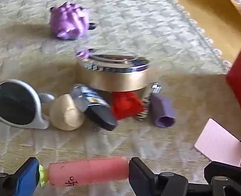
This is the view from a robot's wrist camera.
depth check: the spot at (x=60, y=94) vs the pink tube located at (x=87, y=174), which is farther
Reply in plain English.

Of the spot at (x=60, y=94) and the pink tube located at (x=87, y=174), the one sitting further away is the spot at (x=60, y=94).

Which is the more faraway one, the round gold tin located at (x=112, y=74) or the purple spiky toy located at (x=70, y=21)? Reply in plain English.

Between the round gold tin located at (x=112, y=74) and the purple spiky toy located at (x=70, y=21), the object deeper in the scene is the purple spiky toy.

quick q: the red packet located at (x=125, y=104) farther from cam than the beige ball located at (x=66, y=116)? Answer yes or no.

Yes

